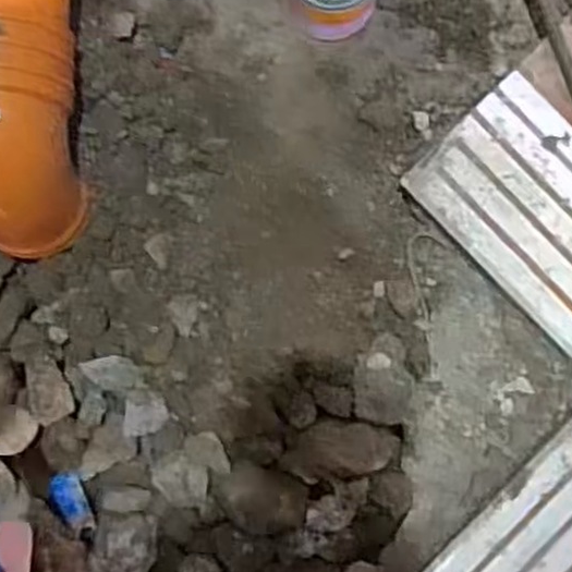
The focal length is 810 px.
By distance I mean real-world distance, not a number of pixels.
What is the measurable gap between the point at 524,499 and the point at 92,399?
32.8 centimetres

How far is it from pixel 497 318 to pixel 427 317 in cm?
5.3

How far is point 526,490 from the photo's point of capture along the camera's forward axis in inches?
21.96

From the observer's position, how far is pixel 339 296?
24.67 inches

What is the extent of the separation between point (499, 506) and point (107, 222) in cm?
36.2

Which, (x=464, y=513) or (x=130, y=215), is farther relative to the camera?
(x=130, y=215)

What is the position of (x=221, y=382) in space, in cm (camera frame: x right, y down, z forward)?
(-4.8, 7.5, 61.8)

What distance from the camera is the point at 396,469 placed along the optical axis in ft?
2.004

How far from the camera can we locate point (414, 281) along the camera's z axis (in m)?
0.614

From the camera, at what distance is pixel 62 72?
59.5cm

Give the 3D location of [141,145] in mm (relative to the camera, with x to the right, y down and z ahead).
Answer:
(-108, -104, 634)

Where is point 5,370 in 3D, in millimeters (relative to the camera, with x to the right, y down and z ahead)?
(-209, 66, 630)

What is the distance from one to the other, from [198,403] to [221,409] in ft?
0.058

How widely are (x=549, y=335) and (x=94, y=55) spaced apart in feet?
1.290

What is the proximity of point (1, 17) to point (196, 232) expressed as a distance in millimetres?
191

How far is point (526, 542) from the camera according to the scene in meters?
0.554

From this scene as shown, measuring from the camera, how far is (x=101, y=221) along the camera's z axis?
64.1 cm

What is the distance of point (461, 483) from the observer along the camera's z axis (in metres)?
0.587

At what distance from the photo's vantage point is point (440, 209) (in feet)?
1.937
